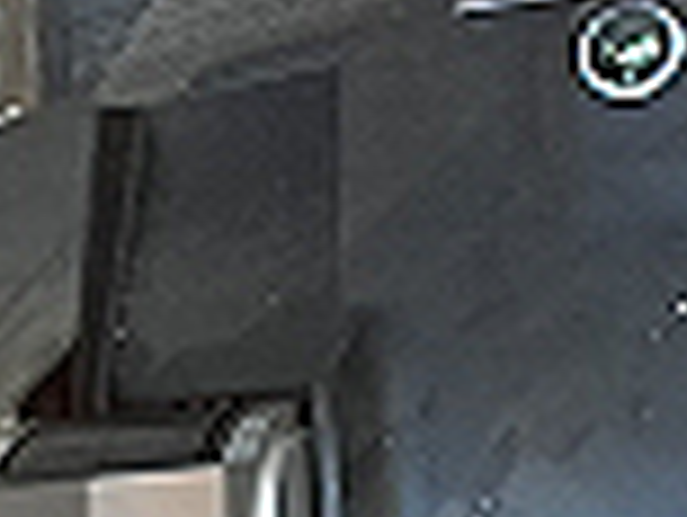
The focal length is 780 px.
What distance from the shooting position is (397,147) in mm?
483

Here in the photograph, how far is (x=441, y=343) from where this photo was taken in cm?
43.0

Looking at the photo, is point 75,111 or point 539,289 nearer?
point 539,289

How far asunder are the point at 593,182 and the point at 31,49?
779 millimetres

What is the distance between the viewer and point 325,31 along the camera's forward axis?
2.729ft

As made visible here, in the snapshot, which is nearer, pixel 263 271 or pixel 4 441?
pixel 4 441

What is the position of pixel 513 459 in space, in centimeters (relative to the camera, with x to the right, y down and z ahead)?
(8.8, 10.4, 39.8)

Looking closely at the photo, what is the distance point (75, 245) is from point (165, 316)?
82 millimetres

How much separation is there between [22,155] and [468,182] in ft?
1.129

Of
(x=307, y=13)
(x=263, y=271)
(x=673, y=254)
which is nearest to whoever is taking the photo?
(x=673, y=254)

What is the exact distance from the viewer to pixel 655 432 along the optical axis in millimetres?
378

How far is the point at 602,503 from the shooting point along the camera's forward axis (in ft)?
1.237

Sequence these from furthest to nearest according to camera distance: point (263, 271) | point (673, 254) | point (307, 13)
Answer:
1. point (307, 13)
2. point (263, 271)
3. point (673, 254)

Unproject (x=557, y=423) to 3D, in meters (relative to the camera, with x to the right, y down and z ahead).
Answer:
(0.111, 0.085, 0.396)

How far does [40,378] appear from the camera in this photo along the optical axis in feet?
1.703

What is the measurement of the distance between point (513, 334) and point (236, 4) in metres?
0.596

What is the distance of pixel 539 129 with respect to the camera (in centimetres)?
44.7

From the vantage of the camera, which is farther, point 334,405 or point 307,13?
point 307,13

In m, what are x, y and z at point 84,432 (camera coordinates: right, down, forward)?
(-0.137, 0.093, 0.413)

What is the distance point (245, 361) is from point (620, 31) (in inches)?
11.62

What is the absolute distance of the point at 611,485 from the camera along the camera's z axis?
0.378m

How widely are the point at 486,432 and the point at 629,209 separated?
14.2 centimetres

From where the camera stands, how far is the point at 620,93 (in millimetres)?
430
